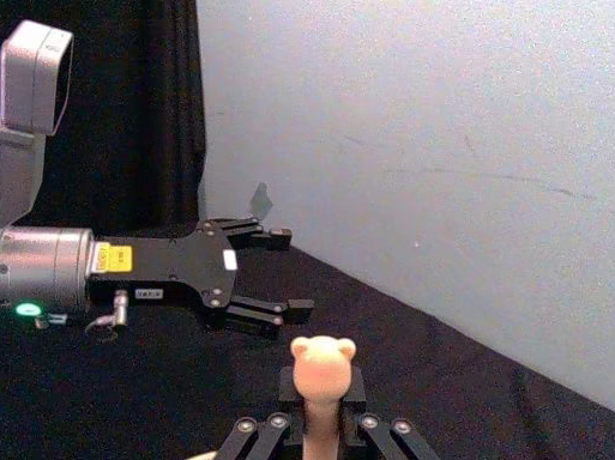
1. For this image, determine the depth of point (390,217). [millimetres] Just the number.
592
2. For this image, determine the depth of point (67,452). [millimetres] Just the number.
336
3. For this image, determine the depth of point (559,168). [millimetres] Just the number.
423
